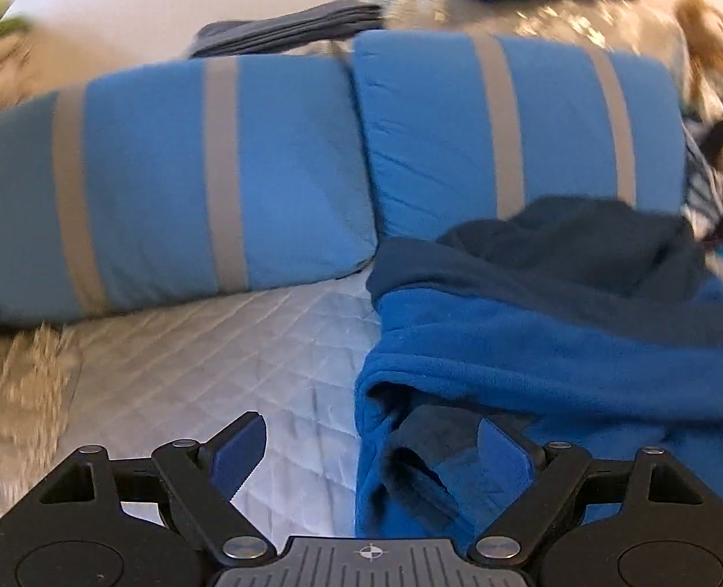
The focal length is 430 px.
Camera distance of the surface at 376,301 in millimetres? Roughly is fine. Reply in plain English.
Roughly 422 millimeters from the viewpoint.
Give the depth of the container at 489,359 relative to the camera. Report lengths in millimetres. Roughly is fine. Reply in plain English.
The camera can't see the container from here.
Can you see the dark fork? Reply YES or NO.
NO.
quilted bed visible? Reply YES or NO.
YES.
Could you estimate how far the surface at 202,318 is from the camera in millimetres? Roughly is fine. Reply in plain English.
Somewhere near 528 millimeters.
At which pixel can you see the two-tone blue fleece garment, and how far away, in millimetres?
574,348, 329 millimeters
